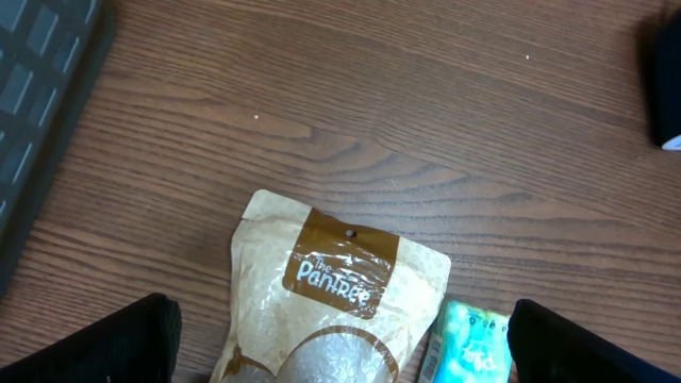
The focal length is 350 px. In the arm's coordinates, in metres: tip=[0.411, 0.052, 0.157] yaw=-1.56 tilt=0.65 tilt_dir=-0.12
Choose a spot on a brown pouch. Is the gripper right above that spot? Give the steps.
Brown pouch: pixel (324, 303)
Where the gripper would land: (318, 280)
Gap right in the picture ~ 0.004 m
Gap up in the picture ~ -0.015 m
Picture right, in the arm's axes = (cos(yaw), sin(yaw)) = (cos(-1.56), sin(-1.56)) = (0.011, -1.000)
Picture up, in the arm's axes = (-sin(yaw), cos(yaw)) = (1.000, 0.011)
Move = gap right * picture right + gap up * picture up = 0.004 * (0.011, -1.000) + (-0.015) * (1.000, 0.011) = (-0.015, -0.004) m
Target = tip + move = (0.411, 0.052) + (-0.015, -0.004) = (0.396, 0.048) m
Length of the move = sqrt((-0.015)**2 + (-0.004)**2) = 0.016 m
Lined up (within 0.02 m)? 0.016 < 0.02, so yes
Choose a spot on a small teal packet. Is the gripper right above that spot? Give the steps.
Small teal packet: pixel (467, 343)
Where the gripper would land: (318, 280)
Gap right in the picture ~ 0.102 m
Gap up in the picture ~ -0.041 m
Picture right, in the arm's axes = (cos(yaw), sin(yaw)) = (cos(-1.56), sin(-1.56)) = (0.011, -1.000)
Picture up, in the arm's axes = (-sin(yaw), cos(yaw)) = (1.000, 0.011)
Move = gap right * picture right + gap up * picture up = 0.102 * (0.011, -1.000) + (-0.041) * (1.000, 0.011) = (-0.040, -0.102) m
Target = tip + move = (0.411, 0.052) + (-0.040, -0.102) = (0.371, -0.050) m
Length of the move = sqrt((-0.040)**2 + (-0.102)**2) = 0.110 m
Lined up (within 0.02 m)? 0.110 >= 0.02, so no
